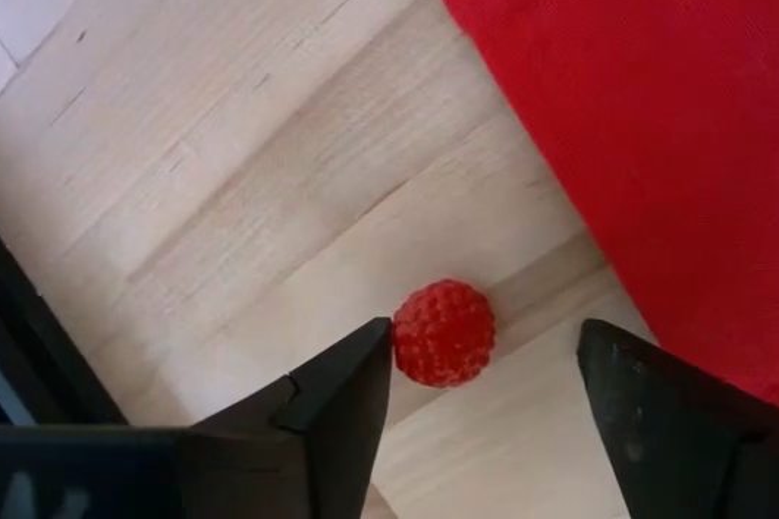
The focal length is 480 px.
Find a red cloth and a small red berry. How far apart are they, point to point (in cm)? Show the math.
Red cloth: at (712, 101), depth: about 8.8 cm
Small red berry: at (445, 321), depth: about 9.7 cm
Offset across the image: about 6.5 cm
Depth offset = 9.7 - 8.8 = 0.9 cm
Distance = sqrt(offset across the image^2 + depth offset^2) = sqrt(6.5^2 + 0.9^2) = 6.6 cm
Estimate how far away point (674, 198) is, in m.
0.091
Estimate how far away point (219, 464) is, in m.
0.039
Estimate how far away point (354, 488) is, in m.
0.079
